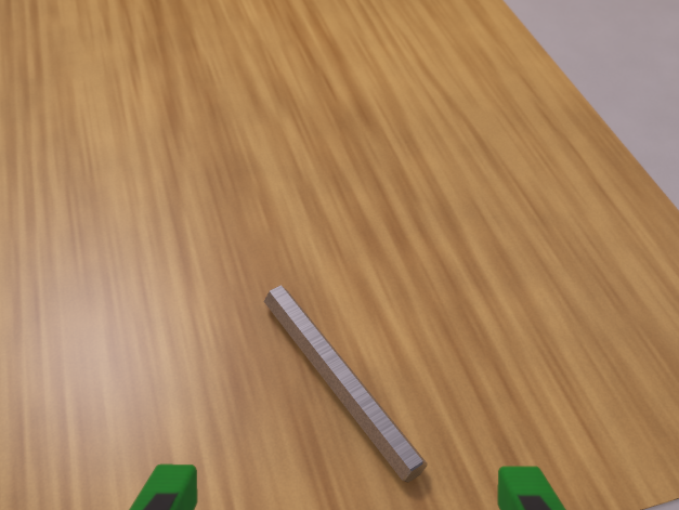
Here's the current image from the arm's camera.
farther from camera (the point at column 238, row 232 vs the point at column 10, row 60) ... The point at column 10, row 60.
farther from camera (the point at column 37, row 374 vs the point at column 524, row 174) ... The point at column 524, row 174.
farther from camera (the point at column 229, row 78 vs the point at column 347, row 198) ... The point at column 229, row 78.
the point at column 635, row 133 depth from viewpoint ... 31.4cm.
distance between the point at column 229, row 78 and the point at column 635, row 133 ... 16.8cm.
